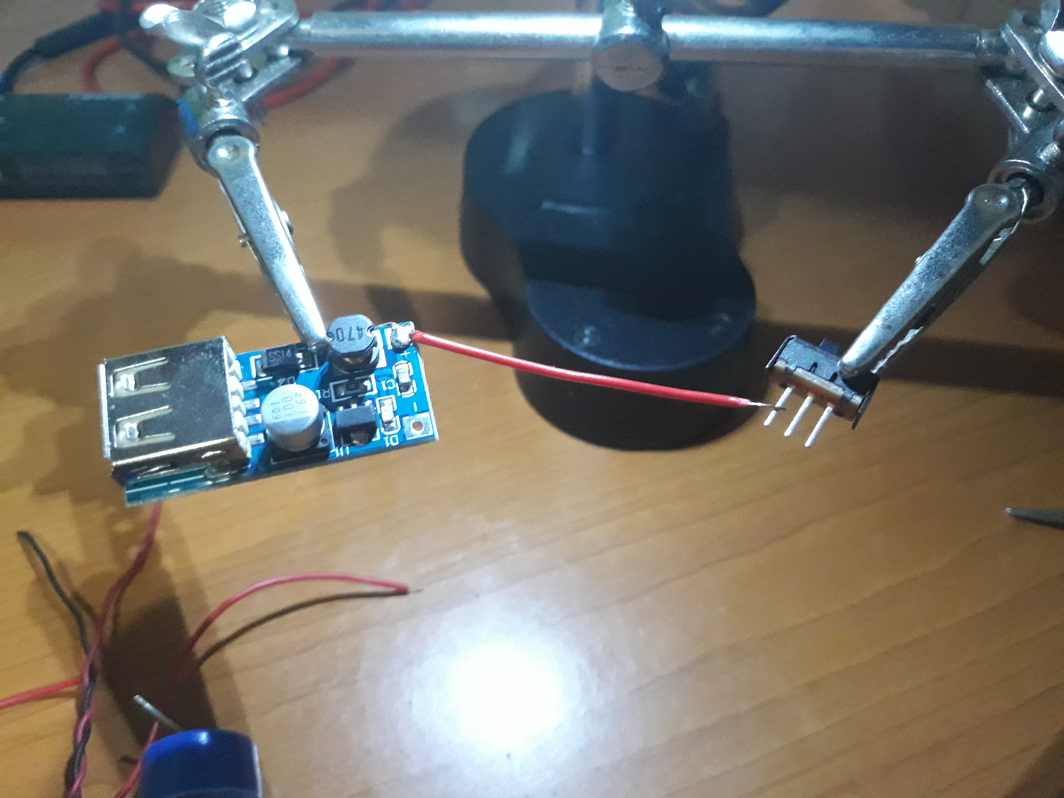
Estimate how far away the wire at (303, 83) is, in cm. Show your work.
Opposite edges: (264, 108), (346, 57)
Real size ≈ 3.2 cm
Size in the image = √((346 - 264)² + (108 - 57)²) = 97 px
Focal length ≈ 830 px
Depth = focal length · real size / size in the image = 830 · 3.2 / 97 = 27.4 cm
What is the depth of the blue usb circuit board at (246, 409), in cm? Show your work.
Opposite edges: (102, 435), (425, 371)
Real size ≈ 3.7 cm
Size in the image = √((425 - 102)² + (435 - 371)²) = 329 px
Depth = focal length · real size / size in the image = 830 · 3.7 / 329 = 9.3 cm
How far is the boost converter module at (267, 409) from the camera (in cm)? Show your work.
Opposite edges: (101, 438), (425, 372)
Real size ≈ 3.7 cm
Size in the image = √((425 - 101)² + (438 - 372)²) = 331 px
Depth = focal length · real size / size in the image = 830 · 3.7 / 331 = 9.3 cm
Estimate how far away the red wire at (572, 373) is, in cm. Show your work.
Opposite edges: (413, 334), (776, 409)
Real size ≈ 4.5 cm
Size in the image = √((776 - 413)² + (409 - 334)²) = 371 px
Depth = focal length · real size / size in the image = 830 · 4.5 / 371 = 10.1 cm
